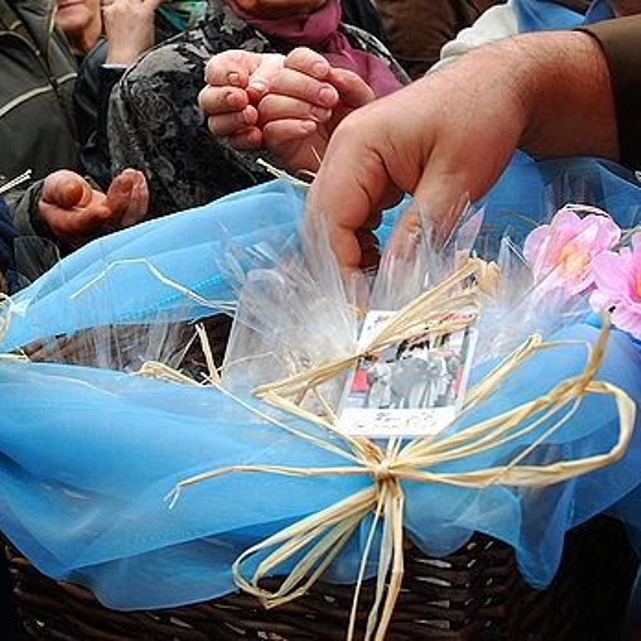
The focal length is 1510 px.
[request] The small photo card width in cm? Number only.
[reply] 7.5
